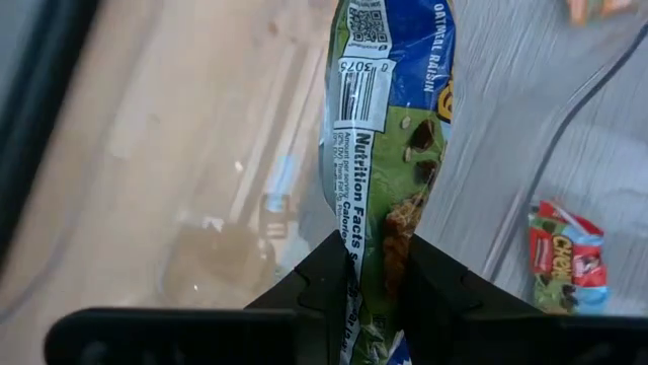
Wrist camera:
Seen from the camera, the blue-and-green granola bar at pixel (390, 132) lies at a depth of 7.9 cm.
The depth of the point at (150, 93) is 21.2 cm.
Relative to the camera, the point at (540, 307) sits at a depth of 20.4 cm.
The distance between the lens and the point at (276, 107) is 21.4 cm.
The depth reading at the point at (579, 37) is 21.6 cm.
